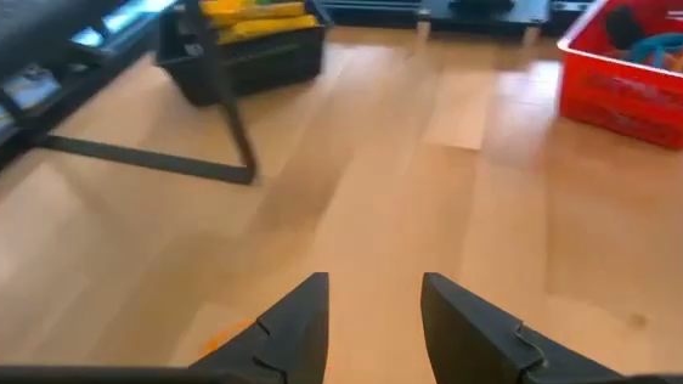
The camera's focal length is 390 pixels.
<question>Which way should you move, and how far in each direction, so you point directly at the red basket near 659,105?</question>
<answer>Go 8.0 inches right and 1.6 inches up.</answer>
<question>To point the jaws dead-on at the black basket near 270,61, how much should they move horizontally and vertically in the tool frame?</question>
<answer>Move the gripper 2.8 inches left and 2.8 inches up.</answer>
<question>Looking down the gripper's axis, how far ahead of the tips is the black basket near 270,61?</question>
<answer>About 11.1 inches.</answer>
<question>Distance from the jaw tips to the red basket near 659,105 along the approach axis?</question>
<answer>Around 6.8 inches forward.</answer>
